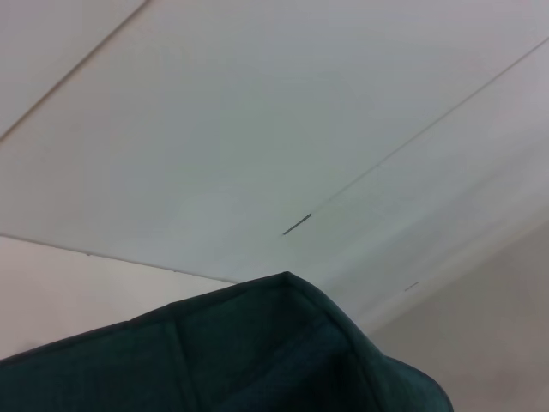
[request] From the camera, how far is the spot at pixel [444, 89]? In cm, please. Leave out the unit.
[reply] 53.3
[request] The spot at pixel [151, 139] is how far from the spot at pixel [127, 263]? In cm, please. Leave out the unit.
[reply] 17.6
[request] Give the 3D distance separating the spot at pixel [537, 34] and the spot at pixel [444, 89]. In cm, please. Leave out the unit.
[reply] 10.9
